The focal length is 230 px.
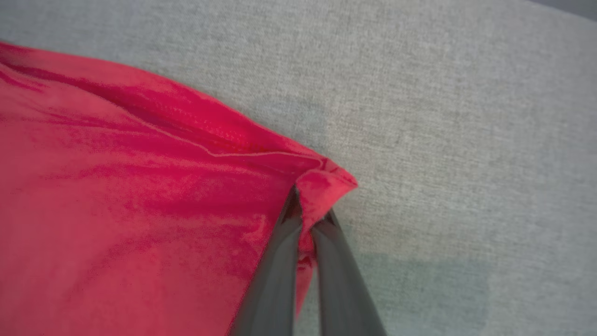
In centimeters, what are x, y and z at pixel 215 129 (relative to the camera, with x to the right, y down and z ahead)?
(-3.8, -1.7, 10.5)

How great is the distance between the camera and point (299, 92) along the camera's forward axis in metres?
0.10

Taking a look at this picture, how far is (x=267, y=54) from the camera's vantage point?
4.15 inches

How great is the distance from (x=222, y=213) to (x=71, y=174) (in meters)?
0.08

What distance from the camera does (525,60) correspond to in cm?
10.9

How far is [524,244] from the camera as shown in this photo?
4.20 inches

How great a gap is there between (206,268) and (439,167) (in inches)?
4.58

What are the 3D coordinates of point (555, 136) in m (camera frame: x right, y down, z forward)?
(0.126, -0.015, 0.106)

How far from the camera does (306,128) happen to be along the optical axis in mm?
103

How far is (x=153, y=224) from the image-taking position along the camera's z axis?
105 mm

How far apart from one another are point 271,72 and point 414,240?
10.2cm

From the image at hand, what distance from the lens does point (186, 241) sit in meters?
0.10

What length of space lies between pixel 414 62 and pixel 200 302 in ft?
0.49

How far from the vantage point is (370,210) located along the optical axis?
4.08 inches
